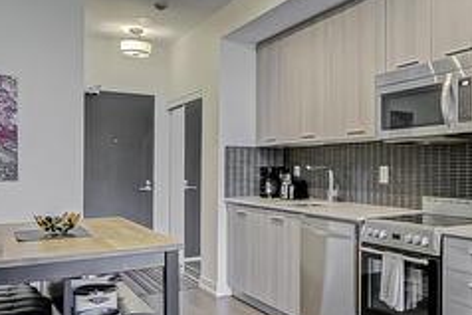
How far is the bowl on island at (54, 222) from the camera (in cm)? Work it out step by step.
Edge pixels: (35, 222), (81, 218)
Real span ≈ 21.3 cm
Span in pixels = √((81 − 35)² + (222 − 218)²) = 46 px
Focal length ≈ 500 px
Depth = focal length × real span ÷ span in pixels = 500 × 21.3 ÷ 46 = 231.5 cm
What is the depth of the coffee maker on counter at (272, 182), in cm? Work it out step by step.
Edge pixels: (271, 166), (271, 198)
Real span ≈ 31.3 cm
Span in pixels = 198 − 166 = 32 px
Depth = focal length × real span ÷ span in pixels = 500 × 31.3 ÷ 32 = 489.1 cm
